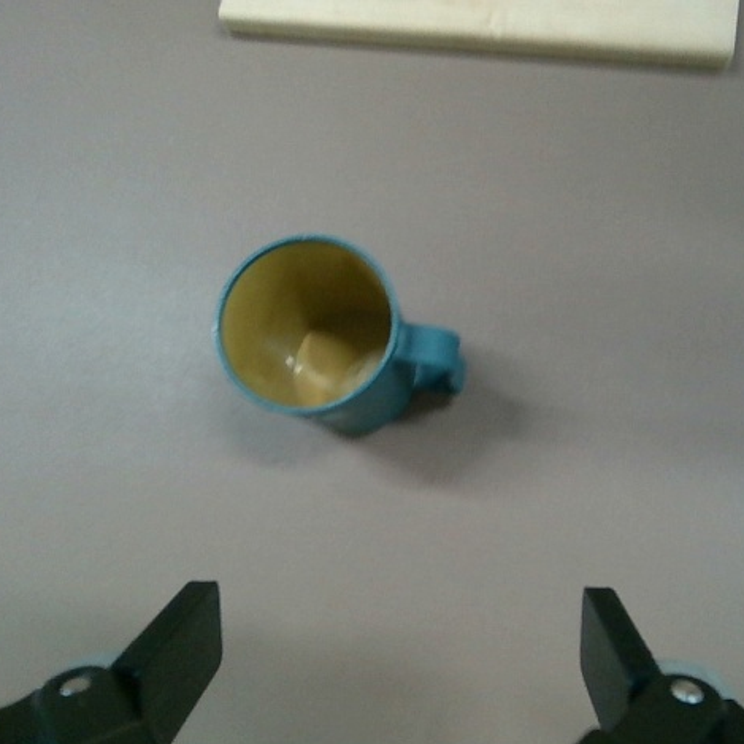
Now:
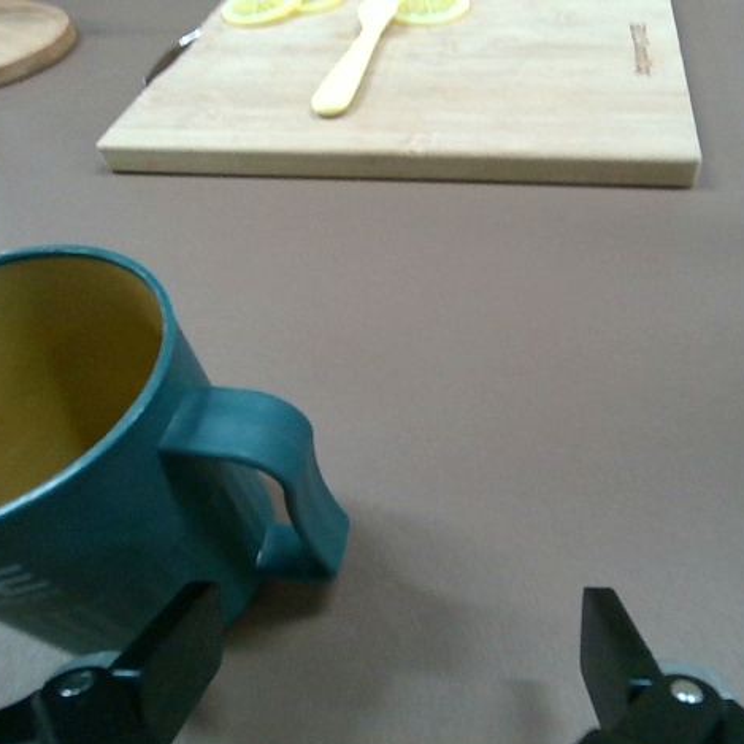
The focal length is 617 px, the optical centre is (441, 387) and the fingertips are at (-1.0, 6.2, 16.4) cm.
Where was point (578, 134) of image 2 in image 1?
[633, 17]
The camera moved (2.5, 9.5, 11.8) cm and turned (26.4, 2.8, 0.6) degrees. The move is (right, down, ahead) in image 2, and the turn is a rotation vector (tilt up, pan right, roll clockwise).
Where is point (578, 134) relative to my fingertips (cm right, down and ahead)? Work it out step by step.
Same point in image 1: (633, 17)
Lens distortion: small
Corrected for the turn = (633, 17) rotated by (-26.4, -2.8, -0.6) degrees = (574, 339)
Parallax in y = 339 - 134 = 205 px
Pixels from centre = 339 - 387 = -48 px
Depth = (focal length · move down - pixels from centre · move ahead) / parallax = (617 · 9.5 - (-48) · 11.8) / 205 = (5861.5 - (-566.4)) / 205 = 6427.9 / 205 = 31.4 cm
Right of the camera = (x - centre x) · depth / focal length = (578 - 441) · 31.4 / 617 = 7.0 cm
Down from the camera = (y - centre y) · depth / focal length = (134 - 387) · 31.4 / 617 = -12.9 cm
Offset = (right, down, depth) - fingertips = (7.0, -12.9, 31.4) - (-1.0, 6.2, 16.4) = (8.0, -19.1, 15.0) cm
Between the fingers? no
